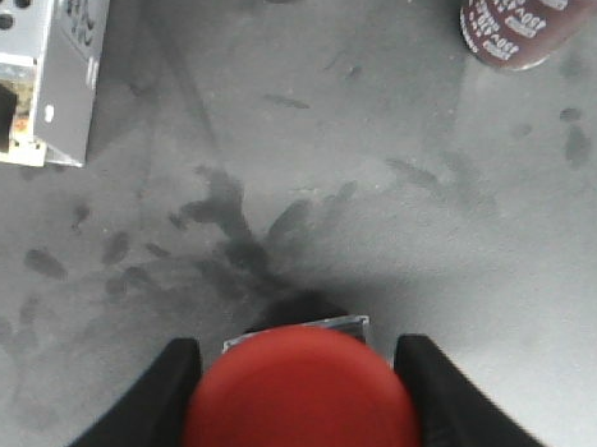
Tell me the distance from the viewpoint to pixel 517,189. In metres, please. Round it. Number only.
0.19
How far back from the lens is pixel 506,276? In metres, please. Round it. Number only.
0.19
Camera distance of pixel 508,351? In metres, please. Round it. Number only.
0.19
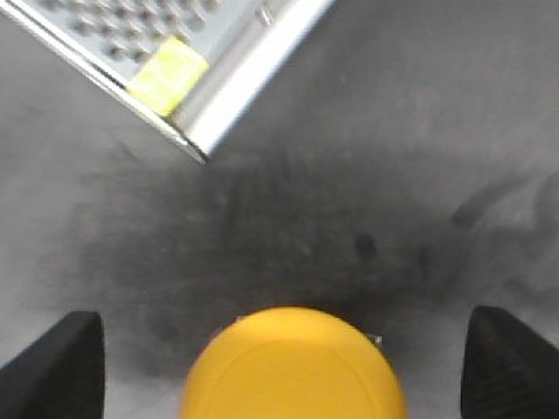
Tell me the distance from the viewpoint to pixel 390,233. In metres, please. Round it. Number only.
0.20
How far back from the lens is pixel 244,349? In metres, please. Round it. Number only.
0.12
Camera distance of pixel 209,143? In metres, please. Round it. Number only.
0.20
